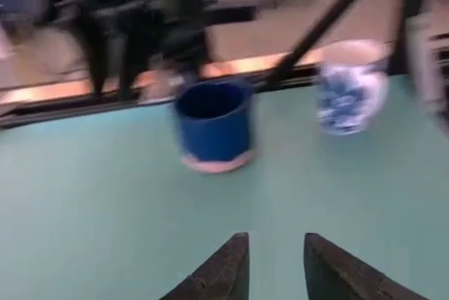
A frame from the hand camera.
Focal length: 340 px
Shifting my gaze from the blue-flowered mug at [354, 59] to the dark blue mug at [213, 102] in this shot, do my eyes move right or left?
left
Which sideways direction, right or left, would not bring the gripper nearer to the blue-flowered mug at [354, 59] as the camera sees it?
left
